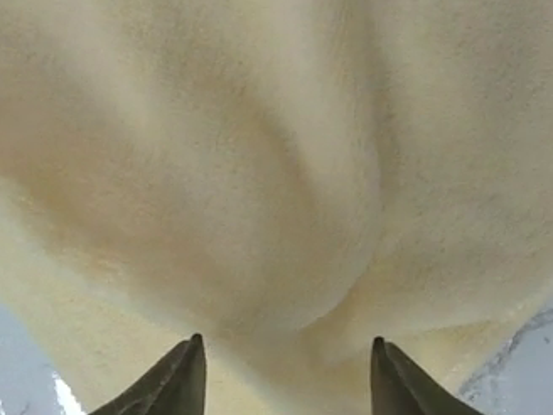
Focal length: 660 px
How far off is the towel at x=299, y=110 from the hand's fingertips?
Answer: about 0.075 meters
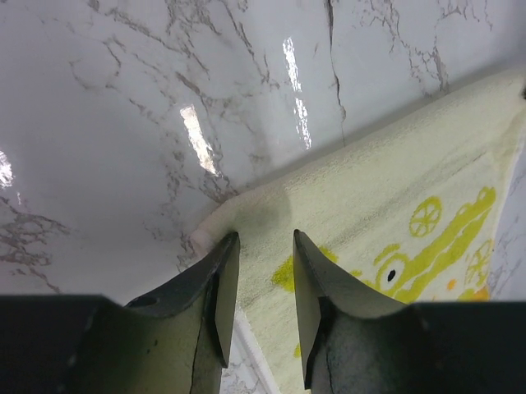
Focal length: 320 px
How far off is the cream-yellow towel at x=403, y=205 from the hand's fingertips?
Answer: about 0.106 meters
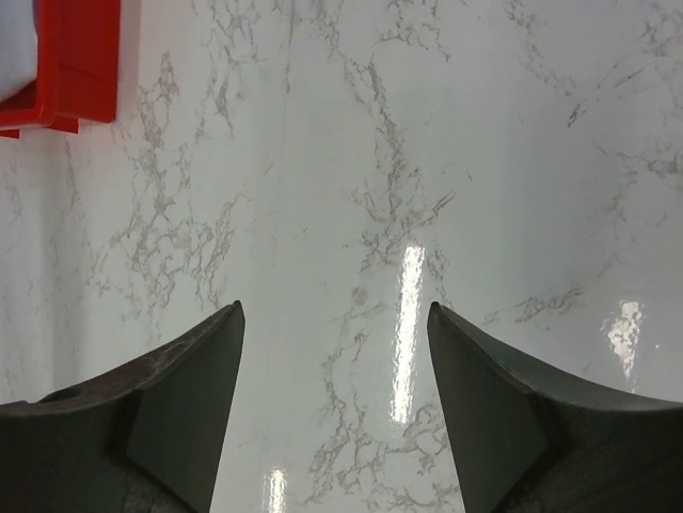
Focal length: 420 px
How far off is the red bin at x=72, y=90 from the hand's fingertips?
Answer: about 0.401 meters
